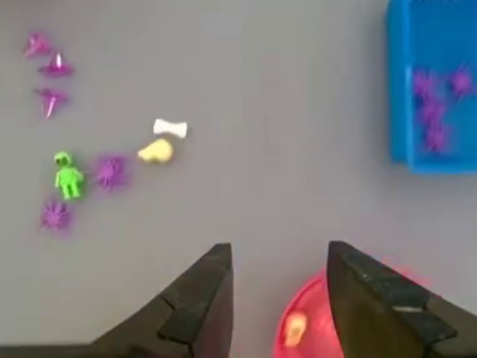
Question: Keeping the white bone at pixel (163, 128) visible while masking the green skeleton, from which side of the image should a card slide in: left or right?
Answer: left

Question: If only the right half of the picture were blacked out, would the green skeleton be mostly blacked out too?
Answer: no

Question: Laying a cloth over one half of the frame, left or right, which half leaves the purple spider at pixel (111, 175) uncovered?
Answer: right

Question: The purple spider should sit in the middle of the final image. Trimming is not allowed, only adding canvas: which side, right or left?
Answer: left

